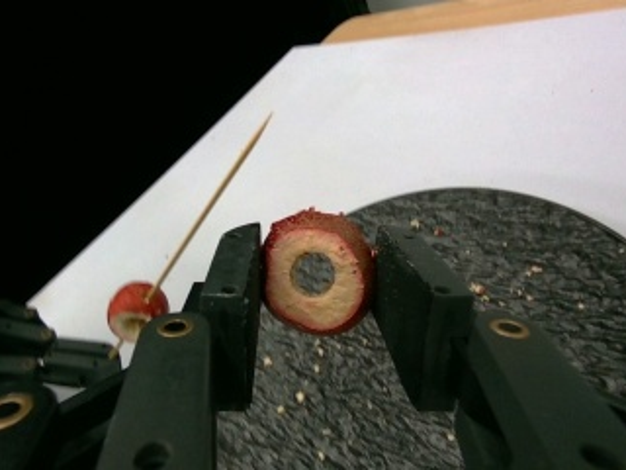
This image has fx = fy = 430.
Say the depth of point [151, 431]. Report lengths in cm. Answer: 4.7 centimeters
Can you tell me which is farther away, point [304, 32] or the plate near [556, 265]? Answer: point [304, 32]
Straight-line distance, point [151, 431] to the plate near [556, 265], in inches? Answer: 7.3 inches
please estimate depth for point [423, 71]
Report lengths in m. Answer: 0.381 meters
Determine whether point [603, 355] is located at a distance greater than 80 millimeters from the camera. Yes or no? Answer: yes
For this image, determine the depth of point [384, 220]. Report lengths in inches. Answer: 9.9 inches
